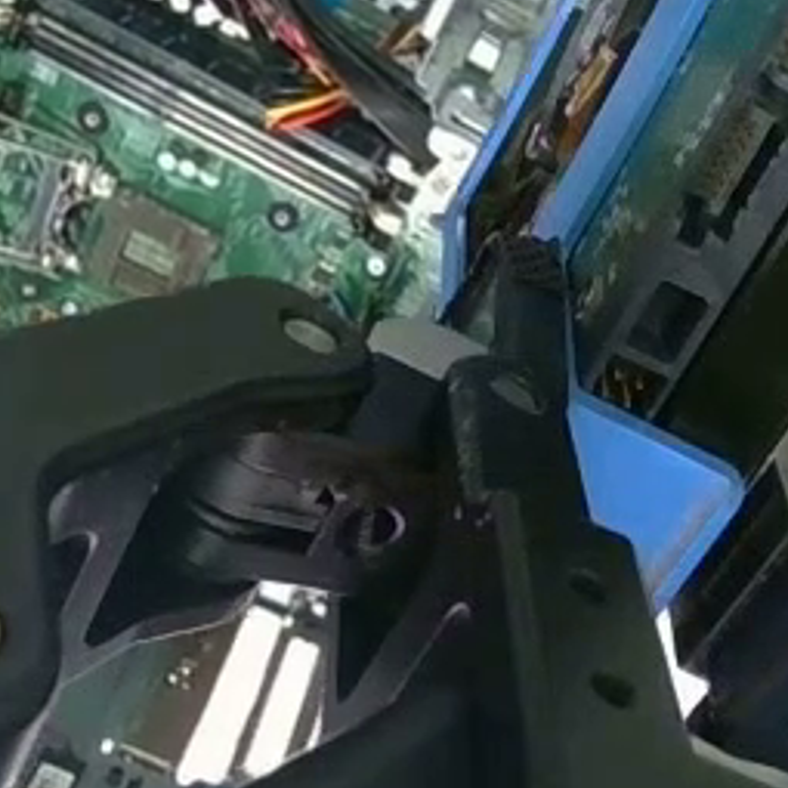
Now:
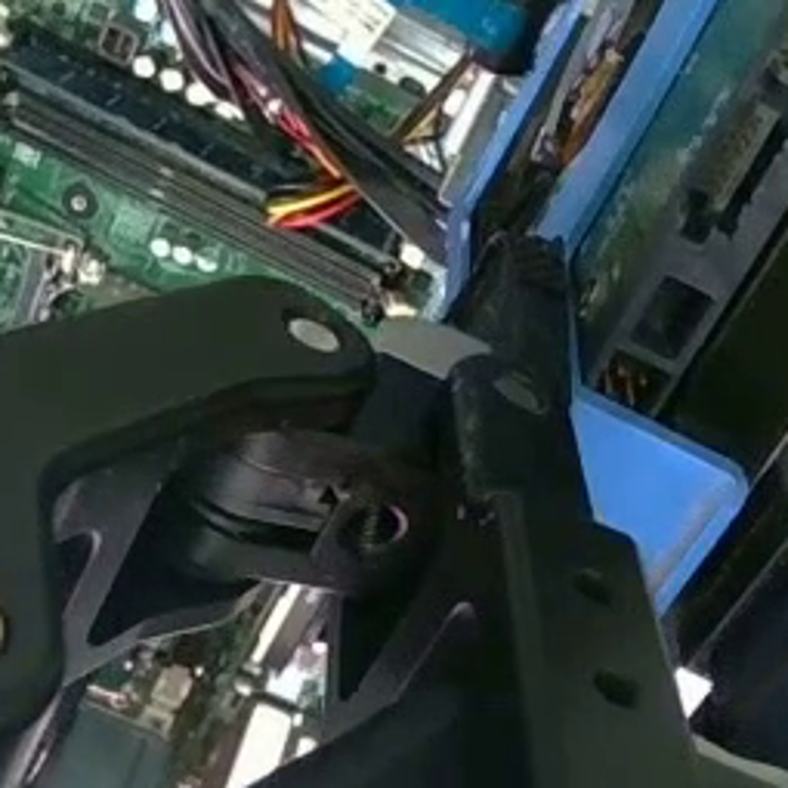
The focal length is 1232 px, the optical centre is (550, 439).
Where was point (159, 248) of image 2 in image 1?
[165, 162]
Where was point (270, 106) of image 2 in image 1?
[270, 19]
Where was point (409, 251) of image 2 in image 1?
[396, 162]
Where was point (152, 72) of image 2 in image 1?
out of view
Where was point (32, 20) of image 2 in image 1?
out of view
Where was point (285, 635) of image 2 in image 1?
hidden
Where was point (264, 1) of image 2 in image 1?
out of view
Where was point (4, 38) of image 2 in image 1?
out of view
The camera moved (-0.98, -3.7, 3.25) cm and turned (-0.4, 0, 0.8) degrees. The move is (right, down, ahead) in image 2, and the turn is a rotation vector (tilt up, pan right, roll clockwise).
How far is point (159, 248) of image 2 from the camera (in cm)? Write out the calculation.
Same point in image 1: (165, 162)
Lens distortion: small
Without the rotation = (165, 162) rotated by (0.4, 0, -0.8) degrees = (160, 158)
Parallax in y = 158 - 248 = -90 px
Pixels from centre = 158 - 439 = -281 px
Depth = (focal length * move down - pixels from centre * move ahead) / parallax = (1232 * (-3.7) - (-281) * 3.25) / (-90) = (-4558.4 - (-913.25)) / (-90) = -3645.15 / (-90) = 40.5 cm
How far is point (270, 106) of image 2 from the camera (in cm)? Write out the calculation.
Same point in image 1: (270, 19)
Lens distortion: small
Without the rotation = (270, 19) rotated by (0.4, 0, -0.8) degrees = (263, 13)
Parallax in y = 13 - 106 = -93 px
Pixels from centre = 13 - 439 = -426 px
Depth = (focal length * move down - pixels from centre * move ahead) / parallax = (1232 * (-3.7) - (-426) * 3.25) / (-93) = (-4558.4 - (-1384.5)) / (-93) = -3173.9 / (-93) = 34.1 cm
